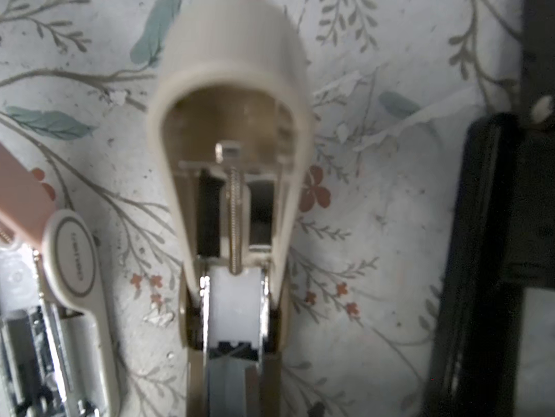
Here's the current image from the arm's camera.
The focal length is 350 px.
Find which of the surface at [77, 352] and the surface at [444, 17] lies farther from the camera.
The surface at [444, 17]
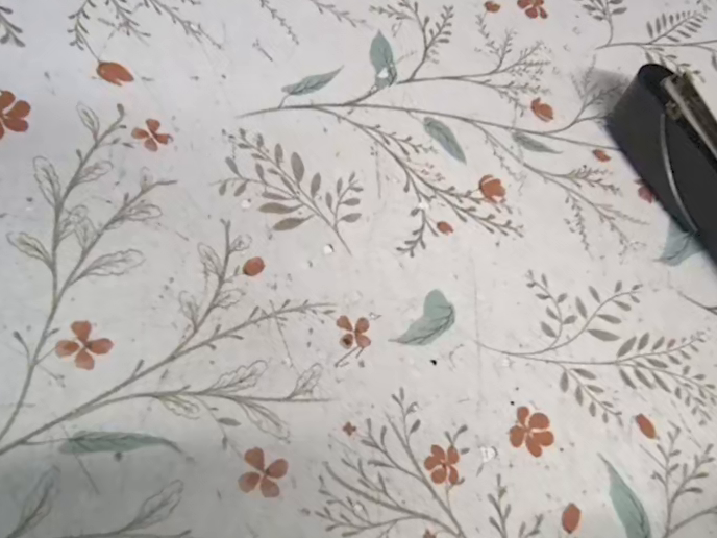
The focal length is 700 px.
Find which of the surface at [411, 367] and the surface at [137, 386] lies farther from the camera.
The surface at [411, 367]
